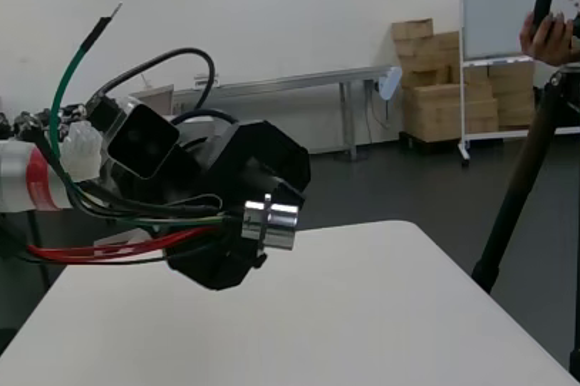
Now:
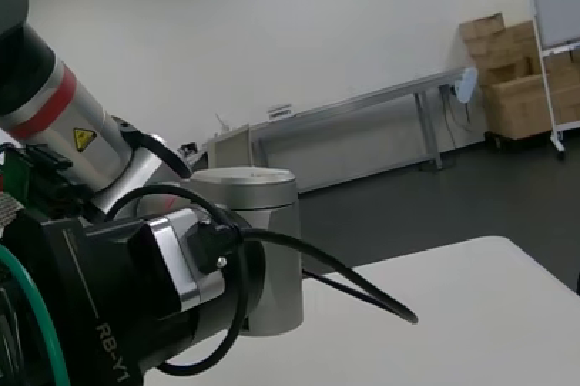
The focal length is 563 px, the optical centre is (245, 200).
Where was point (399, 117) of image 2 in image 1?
[323, 104]
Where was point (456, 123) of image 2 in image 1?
[375, 118]
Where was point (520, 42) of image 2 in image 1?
[445, 50]
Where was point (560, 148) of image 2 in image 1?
[466, 156]
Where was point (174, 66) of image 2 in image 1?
[103, 15]
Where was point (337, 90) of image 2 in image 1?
[266, 68]
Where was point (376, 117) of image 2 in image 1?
[301, 101]
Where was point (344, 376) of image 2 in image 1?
[242, 338]
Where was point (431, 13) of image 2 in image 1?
[367, 7]
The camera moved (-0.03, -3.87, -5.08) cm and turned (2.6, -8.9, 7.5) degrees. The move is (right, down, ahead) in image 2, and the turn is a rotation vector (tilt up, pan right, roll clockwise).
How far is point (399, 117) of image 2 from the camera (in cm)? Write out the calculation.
Same point in image 1: (323, 104)
Lens distortion: small
With the camera's turn undone = (323, 104) rotated by (-2.6, 8.9, -7.5) degrees = (402, 112)
Disparity in y = 112 - 117 = -5 px, too small to triangulate
Depth by eye ≈ 542.4 cm
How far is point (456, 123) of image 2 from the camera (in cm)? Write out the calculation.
Same point in image 1: (375, 118)
Lens distortion: small
With the camera's turn undone = (375, 118) rotated by (-2.6, 8.9, -7.5) degrees = (459, 118)
Disparity in y = 118 - 123 = -5 px, too small to triangulate
Depth by eye ≈ 538.8 cm
